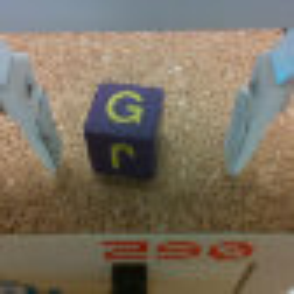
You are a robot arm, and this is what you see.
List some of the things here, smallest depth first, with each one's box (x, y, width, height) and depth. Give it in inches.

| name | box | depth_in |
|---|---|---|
| purple letter cube | [84, 84, 80, 94] | 7.0 |
| black plastic part | [112, 262, 35, 32] | 8.7 |

